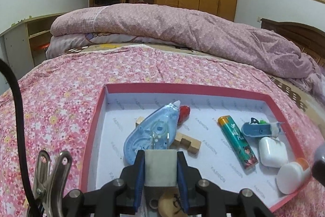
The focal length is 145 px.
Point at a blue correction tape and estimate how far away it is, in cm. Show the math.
Location: (151, 131)
Endpoints: (123, 157), (178, 116)
Size in pixels = √((178 − 123)² + (157 − 116)²) = 69 px
Actual size ≈ 7.1 cm
Depth = focal length × actual size ÷ size in pixels = 145 × 7.1 ÷ 69 = 14.9 cm
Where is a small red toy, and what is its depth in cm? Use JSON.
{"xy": [184, 112], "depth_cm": 18.2}
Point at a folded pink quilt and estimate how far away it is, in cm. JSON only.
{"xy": [176, 27], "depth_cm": 54.8}
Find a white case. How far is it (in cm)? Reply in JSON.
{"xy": [272, 151], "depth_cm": 14.2}
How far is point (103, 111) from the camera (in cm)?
17.1
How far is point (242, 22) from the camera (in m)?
1.981
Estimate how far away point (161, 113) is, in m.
0.152
